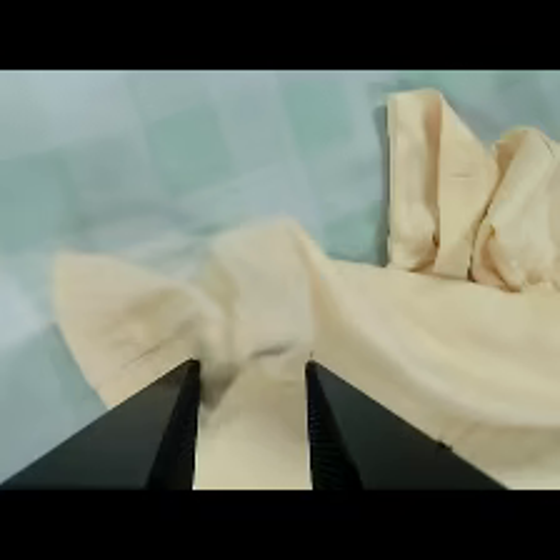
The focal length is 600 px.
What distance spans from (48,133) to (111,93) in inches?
1.37

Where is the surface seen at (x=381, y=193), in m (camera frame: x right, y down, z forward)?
(0.070, -0.056, 0.349)

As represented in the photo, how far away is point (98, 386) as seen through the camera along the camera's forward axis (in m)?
0.28

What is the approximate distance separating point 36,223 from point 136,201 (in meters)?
0.05

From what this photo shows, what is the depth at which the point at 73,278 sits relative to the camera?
275 mm

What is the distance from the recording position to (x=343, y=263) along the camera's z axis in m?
0.33

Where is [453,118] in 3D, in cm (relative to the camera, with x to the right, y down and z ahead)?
(11.6, -10.3, 36.3)

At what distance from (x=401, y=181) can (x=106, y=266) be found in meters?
0.18

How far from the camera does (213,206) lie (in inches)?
11.95

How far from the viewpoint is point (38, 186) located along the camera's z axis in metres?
0.27

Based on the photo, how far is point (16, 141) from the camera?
0.26 metres

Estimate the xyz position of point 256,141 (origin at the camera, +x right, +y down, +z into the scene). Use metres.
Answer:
(-0.002, -0.077, 0.312)

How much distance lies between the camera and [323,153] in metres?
0.33

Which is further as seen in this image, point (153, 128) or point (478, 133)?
point (478, 133)

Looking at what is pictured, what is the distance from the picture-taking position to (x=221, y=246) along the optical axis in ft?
1.00

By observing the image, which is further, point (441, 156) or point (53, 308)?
point (441, 156)

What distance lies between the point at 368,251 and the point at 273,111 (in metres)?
0.10

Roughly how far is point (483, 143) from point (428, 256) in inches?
3.39

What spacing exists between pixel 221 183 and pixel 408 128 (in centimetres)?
12.5

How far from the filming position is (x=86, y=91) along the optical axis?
0.27 meters
